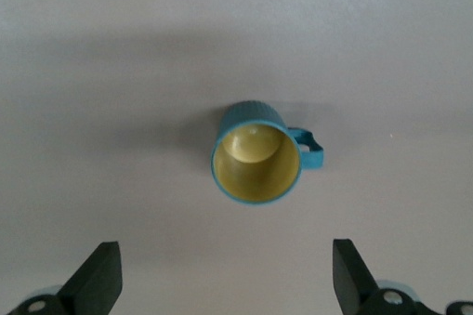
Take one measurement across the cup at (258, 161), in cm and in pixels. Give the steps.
Actual span: about 8.7 cm
Edges: (234, 199), (284, 123)
Apparent span = sqrt((284 - 234)^2 + (199 - 123)^2) = 91 px
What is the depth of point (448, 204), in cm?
44.8
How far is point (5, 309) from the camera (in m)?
0.465
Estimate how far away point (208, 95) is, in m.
0.403
